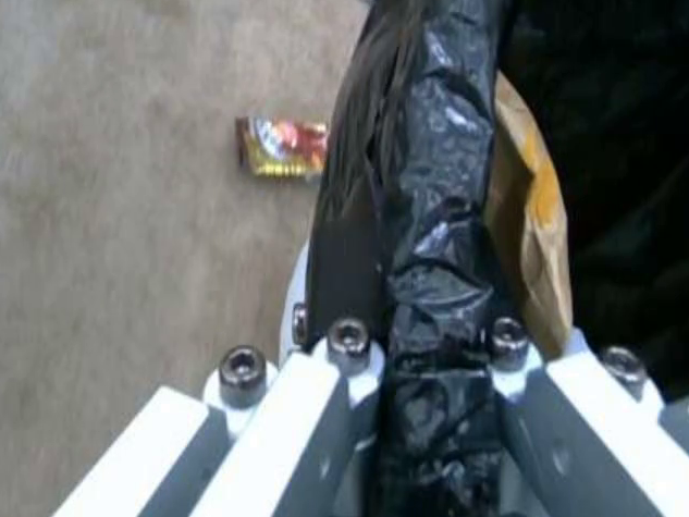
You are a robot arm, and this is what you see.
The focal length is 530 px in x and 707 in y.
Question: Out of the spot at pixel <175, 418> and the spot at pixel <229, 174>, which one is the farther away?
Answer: spot at pixel <229, 174>

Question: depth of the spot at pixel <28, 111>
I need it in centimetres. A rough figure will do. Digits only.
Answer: 55

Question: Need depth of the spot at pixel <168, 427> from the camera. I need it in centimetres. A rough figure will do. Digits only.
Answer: 8

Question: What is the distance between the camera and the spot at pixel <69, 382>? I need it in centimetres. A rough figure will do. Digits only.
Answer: 48

